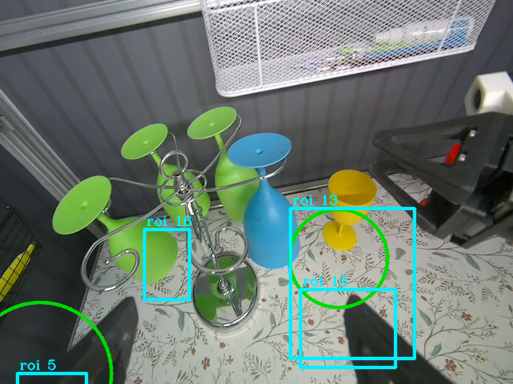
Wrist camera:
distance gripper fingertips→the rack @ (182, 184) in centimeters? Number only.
20.1
